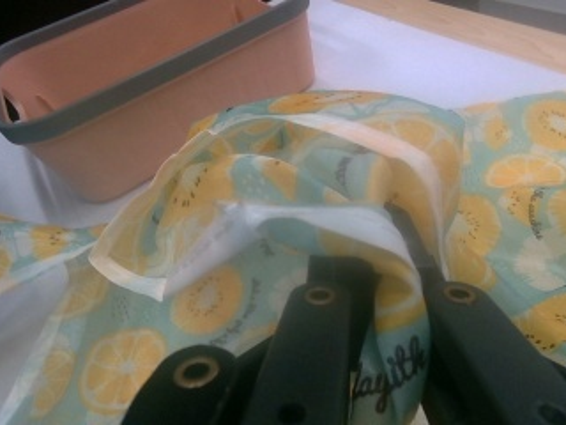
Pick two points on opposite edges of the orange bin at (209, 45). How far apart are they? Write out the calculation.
True span: about 24.2 cm
Edge pixels: (10, 139), (306, 22)
Span in pixels = sqrt((306 - 10)^2 + (139 - 22)^2) = 318 px
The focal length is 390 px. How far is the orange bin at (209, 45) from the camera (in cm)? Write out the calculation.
Depth = focal length * true span / span in pixels = 390 * 24.2 / 318 = 29.7 cm
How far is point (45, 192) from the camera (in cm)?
34.4
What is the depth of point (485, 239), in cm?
21.8
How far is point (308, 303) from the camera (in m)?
0.070
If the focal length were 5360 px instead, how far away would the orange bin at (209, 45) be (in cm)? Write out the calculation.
Depth = focal length * true span / span in pixels = 5360 * 24.2 / 318 = 407.9 cm
